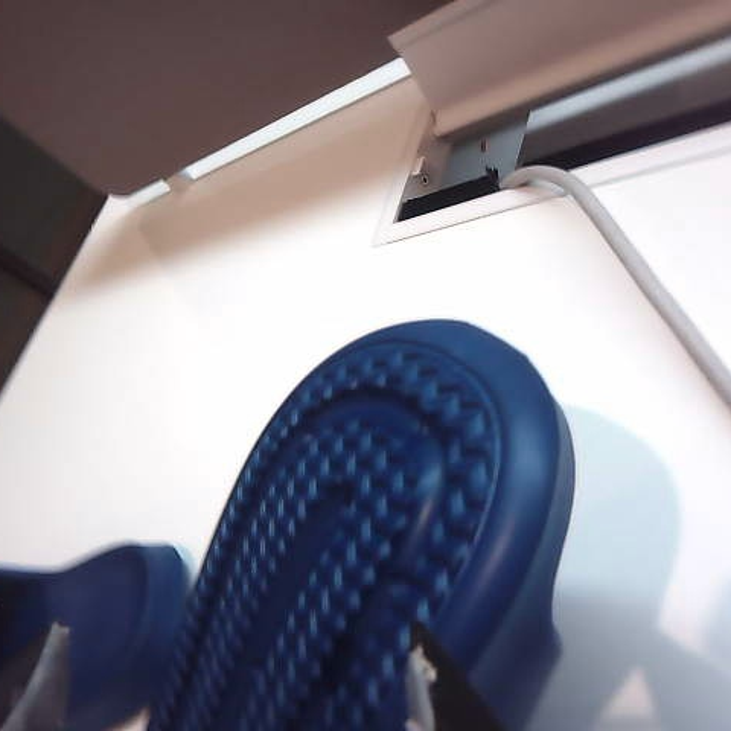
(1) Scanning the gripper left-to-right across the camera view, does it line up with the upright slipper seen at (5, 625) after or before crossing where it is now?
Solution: before
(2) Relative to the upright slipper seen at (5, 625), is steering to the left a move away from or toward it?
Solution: toward
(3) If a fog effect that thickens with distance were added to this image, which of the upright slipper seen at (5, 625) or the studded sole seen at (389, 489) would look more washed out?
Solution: the upright slipper
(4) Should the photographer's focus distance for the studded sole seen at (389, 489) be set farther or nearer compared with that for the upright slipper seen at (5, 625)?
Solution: nearer
